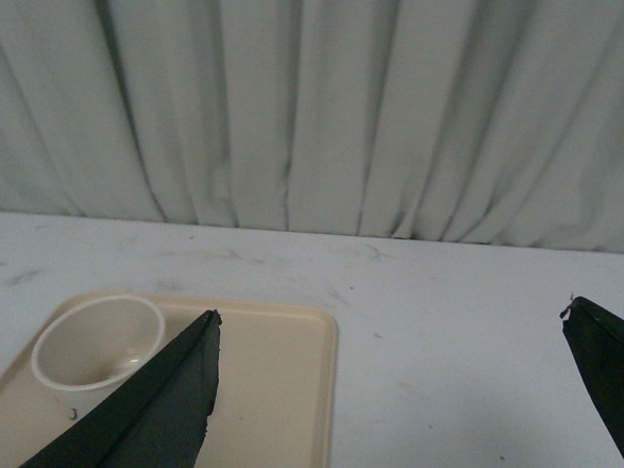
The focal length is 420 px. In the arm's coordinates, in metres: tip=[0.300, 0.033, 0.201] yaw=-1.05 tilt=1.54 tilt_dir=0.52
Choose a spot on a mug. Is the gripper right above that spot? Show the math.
Mug: pixel (97, 346)
Going straight down, the gripper lands: below the image
Offset right in the image ≈ -0.222 m
Offset up in the image ≈ 0.191 m
Image right, in the arm's axes = (cos(yaw), sin(yaw)) = (cos(-1.05), sin(-1.05)) = (0.498, -0.867)
Image up, in the arm's axes = (-sin(yaw), cos(yaw)) = (0.867, 0.498)
Move = offset right × image right + offset up × image up = -0.222 × (0.498, -0.867) + 0.191 × (0.867, 0.498) = (0.055, 0.288) m
Target = tip + move = (0.300, 0.033) + (0.055, 0.288) = (0.355, 0.321) m
Length of the move = √(0.055² + 0.288²) = 0.293 m
Lined up (within 0.02 m)? 0.293 ≥ 0.02, so no
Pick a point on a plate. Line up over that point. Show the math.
Plate: pixel (288, 373)
Going straight down, the gripper lands: below the image
Offset right in the image ≈ -0.046 m
Offset up in the image ≈ 0.198 m
Image right, in the arm's axes = (cos(yaw), sin(yaw)) = (cos(-1.05), sin(-1.05)) = (0.498, -0.867)
Image up, in the arm's axes = (-sin(yaw), cos(yaw)) = (0.867, 0.498)
Move = offset right × image right + offset up × image up = -0.046 × (0.498, -0.867) + 0.198 × (0.867, 0.498) = (0.149, 0.138) m
Target = tip + move = (0.300, 0.033) + (0.149, 0.138) = (0.449, 0.171) m
Length of the move = √(0.149² + 0.138²) = 0.203 m
Already lined up (within 0.02 m)? 0.203 ≥ 0.02, so no
